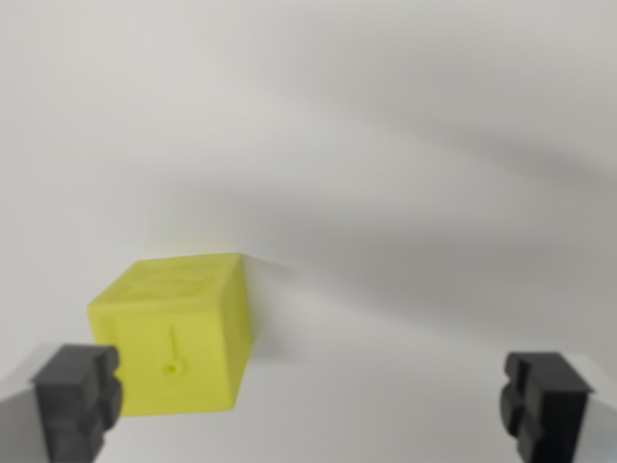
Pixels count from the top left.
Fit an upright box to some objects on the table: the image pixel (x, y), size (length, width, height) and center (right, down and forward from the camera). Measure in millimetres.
- yellow cube: [179, 327], [57, 57, 52], [-59, 45, 233] mm

